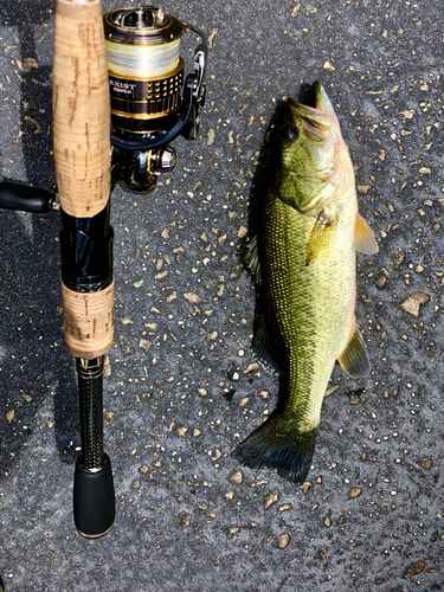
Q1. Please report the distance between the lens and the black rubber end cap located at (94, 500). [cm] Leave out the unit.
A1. 53.1

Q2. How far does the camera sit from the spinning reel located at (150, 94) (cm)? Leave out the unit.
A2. 47.3

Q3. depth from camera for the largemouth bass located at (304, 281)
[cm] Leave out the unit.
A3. 54.5

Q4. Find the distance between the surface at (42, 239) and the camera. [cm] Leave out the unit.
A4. 58.2

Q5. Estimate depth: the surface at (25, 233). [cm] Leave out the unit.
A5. 58.1

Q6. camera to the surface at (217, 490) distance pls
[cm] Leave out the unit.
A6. 62.3

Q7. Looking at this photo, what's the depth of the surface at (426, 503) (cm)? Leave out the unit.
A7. 62.5

